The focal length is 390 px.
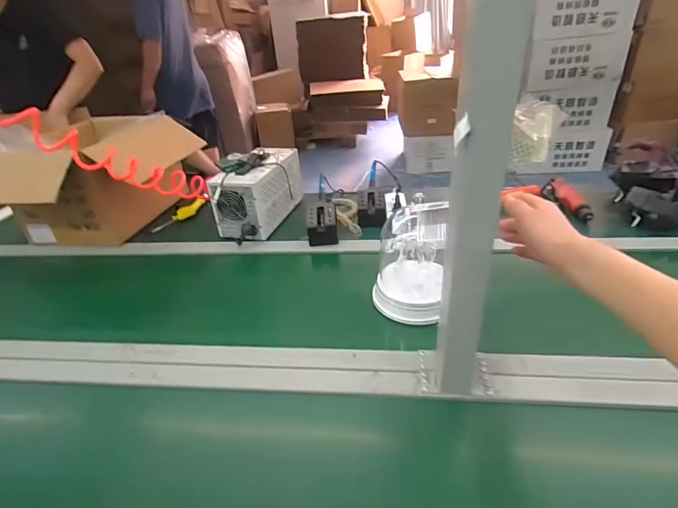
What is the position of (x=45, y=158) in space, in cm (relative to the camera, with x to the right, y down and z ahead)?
(-80.1, -26.1, 106.6)

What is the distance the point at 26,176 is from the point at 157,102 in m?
1.53

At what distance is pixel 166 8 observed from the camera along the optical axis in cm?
210.0

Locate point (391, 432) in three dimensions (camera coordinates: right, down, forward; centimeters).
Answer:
(9.9, 33.9, 74.0)

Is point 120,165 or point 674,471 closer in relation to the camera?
point 674,471

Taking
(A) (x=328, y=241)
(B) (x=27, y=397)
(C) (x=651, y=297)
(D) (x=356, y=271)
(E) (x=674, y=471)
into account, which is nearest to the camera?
(C) (x=651, y=297)

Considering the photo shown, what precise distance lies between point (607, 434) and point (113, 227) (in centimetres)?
111.8

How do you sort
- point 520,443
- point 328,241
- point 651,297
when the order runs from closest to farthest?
point 651,297, point 520,443, point 328,241

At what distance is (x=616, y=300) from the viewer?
338 millimetres

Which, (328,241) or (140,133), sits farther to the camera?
(140,133)

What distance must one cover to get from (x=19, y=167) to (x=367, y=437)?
3.510 ft

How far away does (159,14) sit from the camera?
2.10 m

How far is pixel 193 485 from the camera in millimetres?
636

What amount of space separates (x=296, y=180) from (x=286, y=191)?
0.275 ft

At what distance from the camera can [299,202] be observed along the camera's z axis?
3.658 ft

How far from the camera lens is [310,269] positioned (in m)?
1.09

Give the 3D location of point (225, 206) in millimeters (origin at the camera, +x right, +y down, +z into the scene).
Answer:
(-267, -112, 919)

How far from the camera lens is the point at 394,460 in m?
0.73

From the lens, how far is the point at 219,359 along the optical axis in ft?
2.13

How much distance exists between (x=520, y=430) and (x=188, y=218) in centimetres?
95.4

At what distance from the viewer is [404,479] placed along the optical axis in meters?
0.71

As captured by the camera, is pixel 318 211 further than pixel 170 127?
No

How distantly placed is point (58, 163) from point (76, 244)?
270 millimetres
